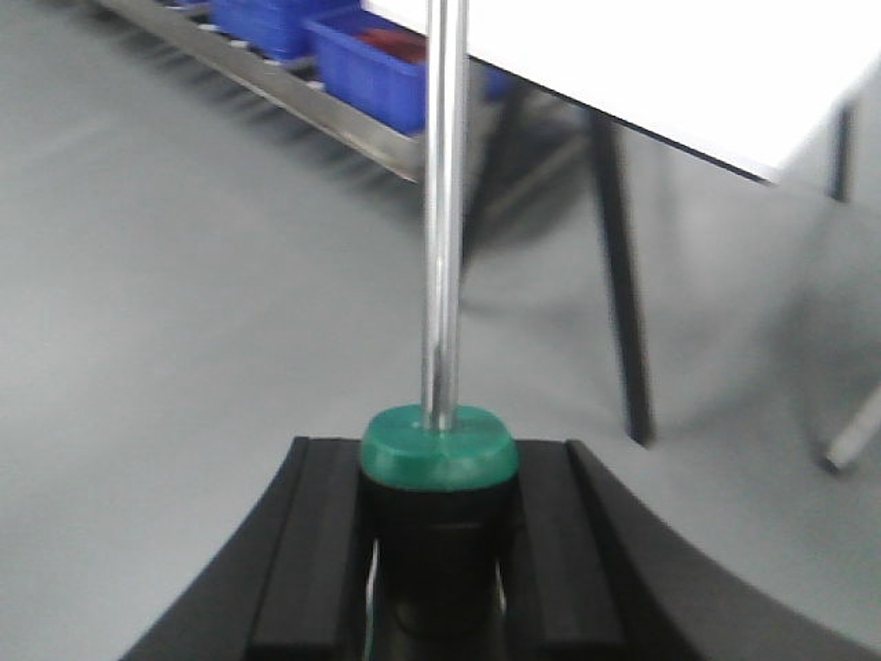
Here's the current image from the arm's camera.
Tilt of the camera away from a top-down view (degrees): 40
